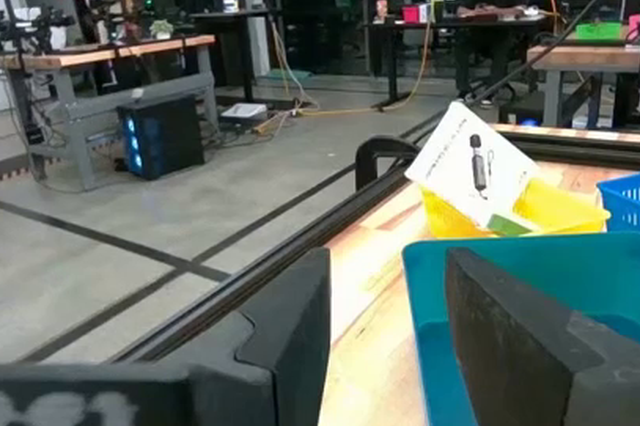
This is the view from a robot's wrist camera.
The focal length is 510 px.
1. how much further does the gripper need to advance to be level with the bin near (579, 286)
(Unit: m)
~0.241 meters
2. Along the tool's up/down axis, how far is the bin near (579, 286) from the gripper's pointing line, in m?
down by 0.152 meters
3. How far left or right of the fingertips is the bin near (579, 286), in m?
right by 0.167 meters
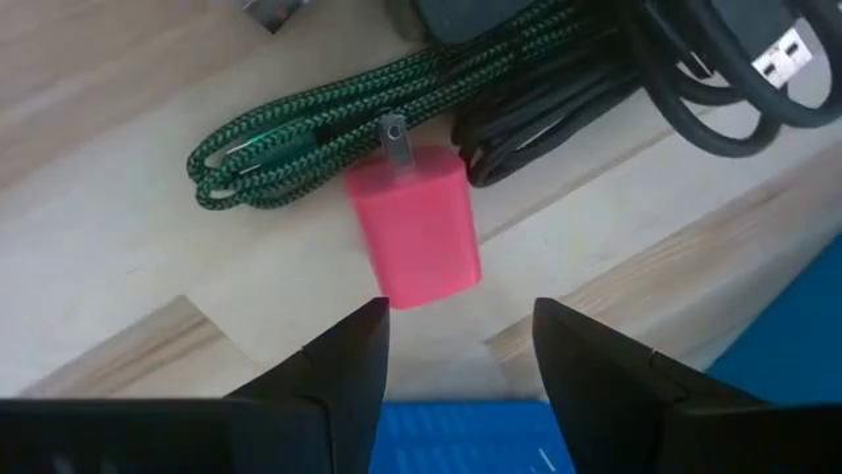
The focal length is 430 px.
4. how much further does the gripper need to advance to be level with the pink charger
(Unit: m)
~0.016 meters
5. Along the tool's up/down axis, how far is the pink charger from the gripper's pointing line, in m?
up by 0.017 meters
6. How far left or right of the fingertips is the pink charger, in m?
left by 0.013 meters
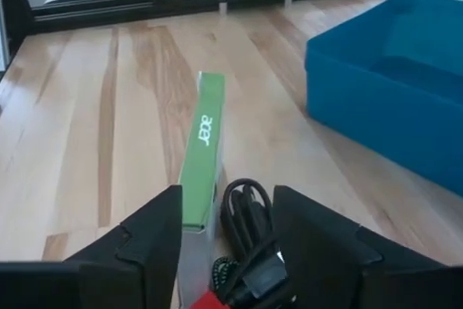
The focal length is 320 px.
7. how much further does the gripper need to advance to be level with the green-edged white box near (202, 150)
(Unit: m)
~0.045 meters
8. How far left or right of the fingertips is the green-edged white box near (202, 150), in m?
left by 0.009 meters
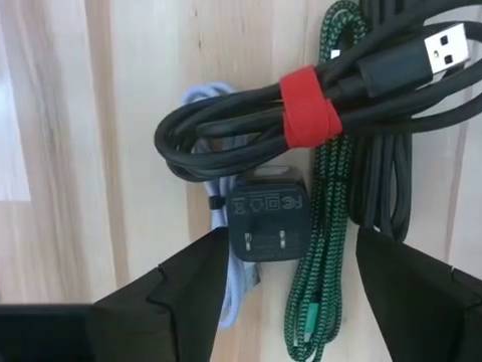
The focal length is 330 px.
9. how much further does the gripper need to advance to be level with the black plug charger
(Unit: m)
~0.013 meters
10. How far left or right of the fingertips is the black plug charger, in m?
left by 0.009 meters
